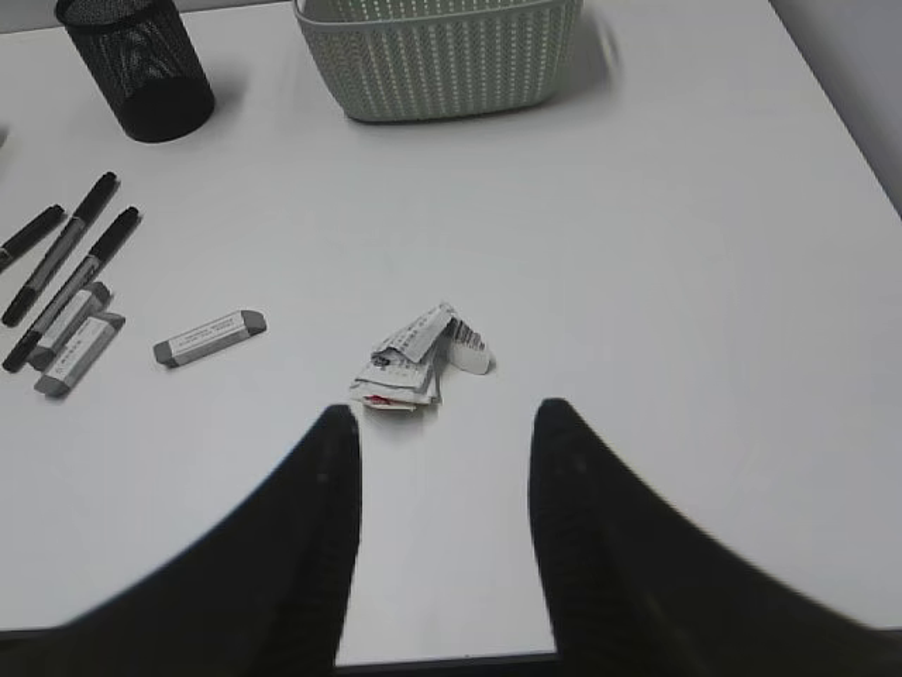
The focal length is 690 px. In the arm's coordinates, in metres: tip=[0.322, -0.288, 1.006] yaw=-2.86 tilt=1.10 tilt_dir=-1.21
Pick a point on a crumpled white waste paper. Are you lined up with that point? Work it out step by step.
Crumpled white waste paper: pixel (412, 361)
Where the gripper would land if lowered vertically: below the image
Offset right in the image ≈ -0.040 m
Offset up in the image ≈ 0.145 m
Image right, in the arm's axes = (cos(yaw), sin(yaw)) = (cos(-2.86), sin(-2.86)) = (-0.961, -0.278)
Image up, in the arm's axes = (-sin(yaw), cos(yaw)) = (0.278, -0.961)
Move = offset right × image right + offset up × image up = -0.040 × (-0.961, -0.278) + 0.145 × (0.278, -0.961) = (0.079, -0.128) m
New position = tip + move = (0.322, -0.288) + (0.079, -0.128) = (0.401, -0.416) m
Distance to move = √(0.079² + (-0.128)²) = 0.150 m
Lined up (within 0.02 m)? 0.150 ≥ 0.02, so no
